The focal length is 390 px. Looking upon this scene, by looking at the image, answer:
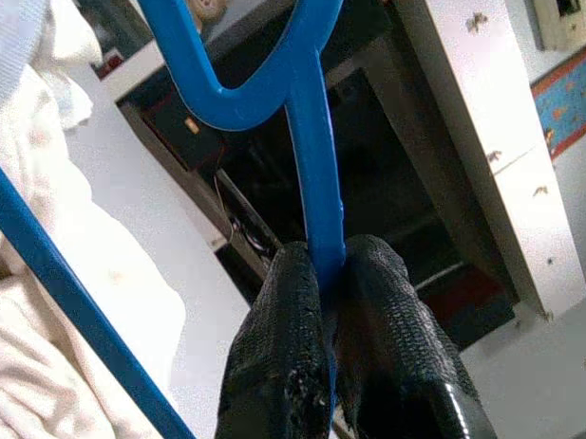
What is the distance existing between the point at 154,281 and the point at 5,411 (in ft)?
0.707

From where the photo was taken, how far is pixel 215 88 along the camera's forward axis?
77mm

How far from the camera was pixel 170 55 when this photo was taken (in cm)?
7.6

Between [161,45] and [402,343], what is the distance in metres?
0.072

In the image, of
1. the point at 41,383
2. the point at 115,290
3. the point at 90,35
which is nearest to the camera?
the point at 41,383

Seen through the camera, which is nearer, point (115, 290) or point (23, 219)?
point (23, 219)

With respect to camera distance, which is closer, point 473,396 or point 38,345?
point 473,396

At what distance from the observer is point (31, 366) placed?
164 millimetres

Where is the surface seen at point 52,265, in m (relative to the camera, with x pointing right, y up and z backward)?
(-0.056, -0.011, -0.088)

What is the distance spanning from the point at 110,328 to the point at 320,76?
8.0 cm

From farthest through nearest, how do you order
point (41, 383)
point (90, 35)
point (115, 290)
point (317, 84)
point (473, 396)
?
point (90, 35) → point (115, 290) → point (41, 383) → point (317, 84) → point (473, 396)

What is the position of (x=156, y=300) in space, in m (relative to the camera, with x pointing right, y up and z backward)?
(-0.129, -0.076, -0.357)

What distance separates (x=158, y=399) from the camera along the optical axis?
0.105m

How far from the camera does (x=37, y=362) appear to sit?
16.7 cm

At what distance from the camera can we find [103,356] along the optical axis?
98mm

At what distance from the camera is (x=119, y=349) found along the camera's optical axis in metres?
0.098

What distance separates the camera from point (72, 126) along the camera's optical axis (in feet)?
1.518

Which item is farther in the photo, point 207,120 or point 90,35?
point 90,35

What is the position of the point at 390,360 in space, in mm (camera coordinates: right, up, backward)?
(15, -22, -59)

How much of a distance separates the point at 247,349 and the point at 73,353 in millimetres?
159

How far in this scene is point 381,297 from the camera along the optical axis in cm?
7.0
